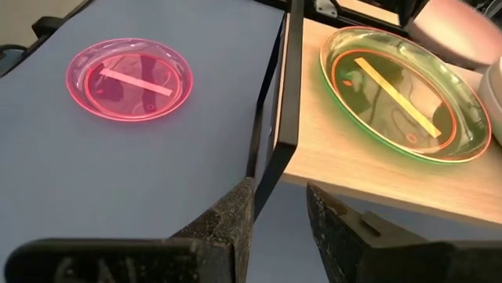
Operator: How far left or right should I steer the arm to line up with the green plate located at (404, 90) in inches?
Robot: 5.2 inches to the right
Operator: Report the distance the green plate located at (404, 90) lies ahead of the fingertips along the gripper's heading. Answer in inches.
Robot: approx. 5.7 inches
Operator: Up or down in my own frame, to aim at the green plate located at (404, 90)?
Robot: up
